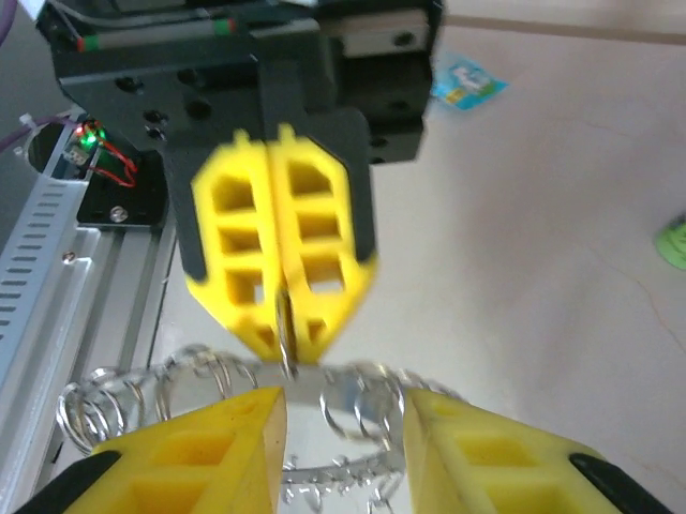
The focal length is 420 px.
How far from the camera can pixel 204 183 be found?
0.106 metres

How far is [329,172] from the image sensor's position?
0.348 ft

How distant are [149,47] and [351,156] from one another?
0.059 m

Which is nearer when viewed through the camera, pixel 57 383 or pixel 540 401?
pixel 57 383

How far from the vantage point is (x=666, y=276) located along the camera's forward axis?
0.379 m

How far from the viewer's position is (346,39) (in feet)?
0.376

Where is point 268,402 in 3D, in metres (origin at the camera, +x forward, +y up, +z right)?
(0.081, -0.028, -0.014)

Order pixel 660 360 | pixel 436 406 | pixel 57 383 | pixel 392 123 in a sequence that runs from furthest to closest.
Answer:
1. pixel 660 360
2. pixel 57 383
3. pixel 392 123
4. pixel 436 406

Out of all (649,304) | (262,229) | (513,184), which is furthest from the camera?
(513,184)

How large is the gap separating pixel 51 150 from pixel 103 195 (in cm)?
9.3

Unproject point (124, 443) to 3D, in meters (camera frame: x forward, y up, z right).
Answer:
(0.066, -0.030, -0.034)

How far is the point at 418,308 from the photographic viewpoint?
33.9 cm

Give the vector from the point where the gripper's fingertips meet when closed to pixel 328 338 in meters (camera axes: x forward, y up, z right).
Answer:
(0.018, 0.012, -0.005)

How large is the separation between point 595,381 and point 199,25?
0.349m

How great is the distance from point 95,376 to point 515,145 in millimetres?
446

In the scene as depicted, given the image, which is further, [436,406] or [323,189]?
[323,189]

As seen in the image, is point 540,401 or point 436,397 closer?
point 436,397

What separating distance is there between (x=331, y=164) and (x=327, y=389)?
0.192 feet

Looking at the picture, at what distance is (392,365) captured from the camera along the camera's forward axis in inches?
12.27

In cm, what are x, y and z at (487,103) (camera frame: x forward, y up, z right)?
(49.1, 18.0, 17.1)

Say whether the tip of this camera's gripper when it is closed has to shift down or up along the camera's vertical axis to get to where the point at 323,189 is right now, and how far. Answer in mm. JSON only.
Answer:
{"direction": "up", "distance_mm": 52}

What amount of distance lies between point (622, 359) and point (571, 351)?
0.134 feet

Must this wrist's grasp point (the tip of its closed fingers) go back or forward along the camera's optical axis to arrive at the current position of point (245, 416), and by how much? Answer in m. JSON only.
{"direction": "back", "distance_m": 0.018}

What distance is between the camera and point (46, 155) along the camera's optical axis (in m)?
0.390

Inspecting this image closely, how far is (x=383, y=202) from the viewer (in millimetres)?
395

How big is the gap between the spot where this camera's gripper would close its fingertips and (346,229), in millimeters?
43

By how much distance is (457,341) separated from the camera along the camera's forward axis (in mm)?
327
